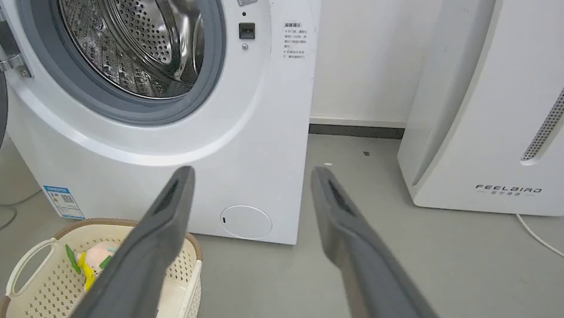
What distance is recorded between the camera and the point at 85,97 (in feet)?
1.613

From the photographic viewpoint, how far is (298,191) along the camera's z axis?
562 millimetres

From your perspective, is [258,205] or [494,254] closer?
[258,205]

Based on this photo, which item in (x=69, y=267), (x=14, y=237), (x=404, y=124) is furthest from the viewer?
(x=404, y=124)

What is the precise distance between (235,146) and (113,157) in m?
0.258

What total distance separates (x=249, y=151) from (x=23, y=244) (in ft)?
2.163

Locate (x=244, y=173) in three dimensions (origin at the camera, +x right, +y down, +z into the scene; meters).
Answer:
(-0.072, 0.026, 0.544)

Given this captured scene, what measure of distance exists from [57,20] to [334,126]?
82.9cm

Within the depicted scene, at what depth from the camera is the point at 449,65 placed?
63.7 cm

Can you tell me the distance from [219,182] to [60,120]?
333 millimetres

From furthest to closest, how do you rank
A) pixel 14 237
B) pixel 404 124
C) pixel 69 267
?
pixel 404 124 > pixel 14 237 > pixel 69 267

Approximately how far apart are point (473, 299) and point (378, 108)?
1.935 feet

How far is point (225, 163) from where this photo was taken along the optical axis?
53.2cm

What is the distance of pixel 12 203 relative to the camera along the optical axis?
76.5 cm

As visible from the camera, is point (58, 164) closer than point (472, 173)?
Yes

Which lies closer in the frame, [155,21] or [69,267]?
[69,267]

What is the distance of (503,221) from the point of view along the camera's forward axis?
2.562 feet

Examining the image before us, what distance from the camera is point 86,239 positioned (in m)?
0.538

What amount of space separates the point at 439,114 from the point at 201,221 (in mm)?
570

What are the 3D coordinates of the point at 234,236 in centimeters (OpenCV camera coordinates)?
(-11.0, 17.6, 66.6)

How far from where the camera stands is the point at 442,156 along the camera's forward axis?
68.9cm

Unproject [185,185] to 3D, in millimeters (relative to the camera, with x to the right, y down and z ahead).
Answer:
(-33, 9, 96)

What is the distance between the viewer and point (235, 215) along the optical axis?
61.9 cm
